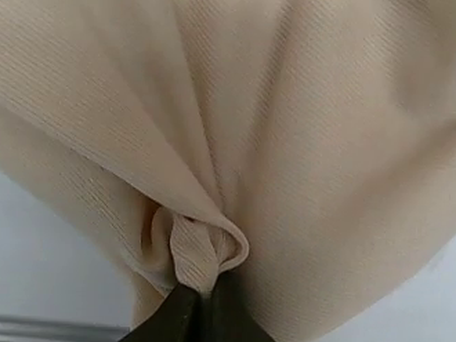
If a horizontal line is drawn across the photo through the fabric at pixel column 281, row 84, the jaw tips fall below it.
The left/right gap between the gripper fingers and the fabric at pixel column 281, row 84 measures 2.0 cm to the right.
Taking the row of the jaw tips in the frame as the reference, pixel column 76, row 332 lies below it.
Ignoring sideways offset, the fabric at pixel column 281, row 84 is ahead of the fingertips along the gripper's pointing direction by 4.3 cm.
